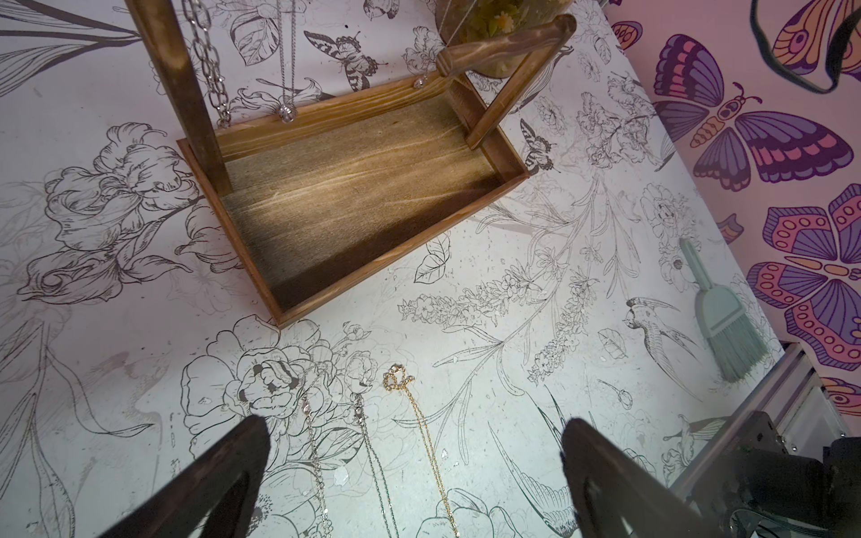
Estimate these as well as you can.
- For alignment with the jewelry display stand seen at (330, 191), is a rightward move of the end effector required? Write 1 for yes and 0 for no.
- 0
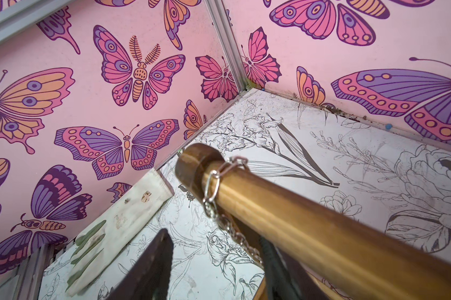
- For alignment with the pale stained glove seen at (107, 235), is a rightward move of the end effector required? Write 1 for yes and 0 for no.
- 0
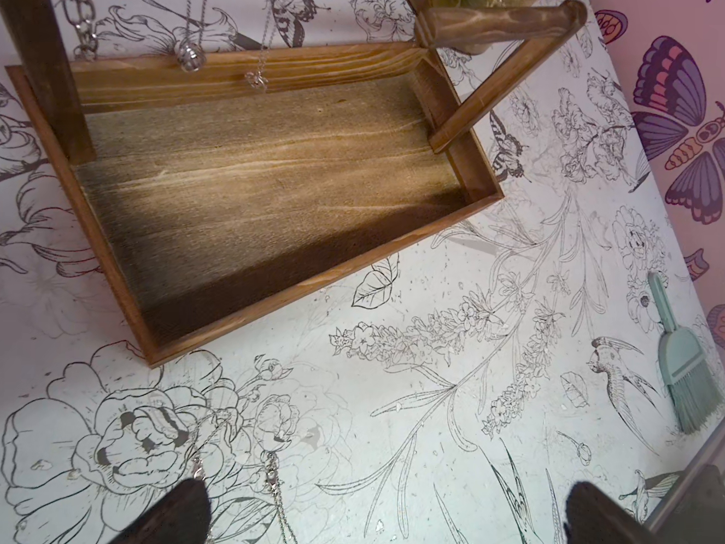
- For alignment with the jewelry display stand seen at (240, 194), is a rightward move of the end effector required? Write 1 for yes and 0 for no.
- 0
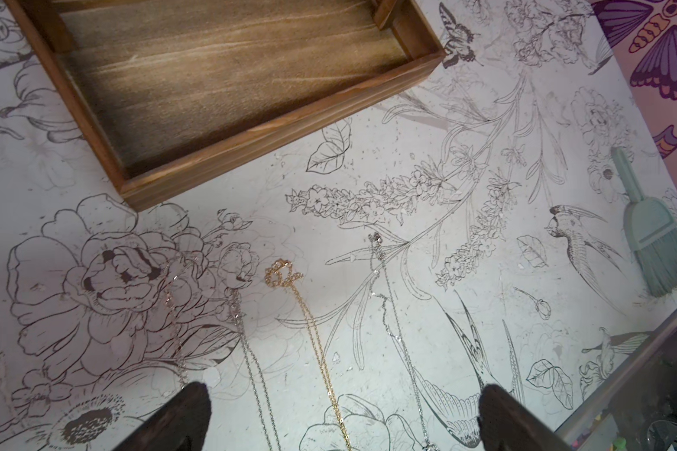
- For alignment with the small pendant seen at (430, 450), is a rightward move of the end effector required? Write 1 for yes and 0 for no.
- 1
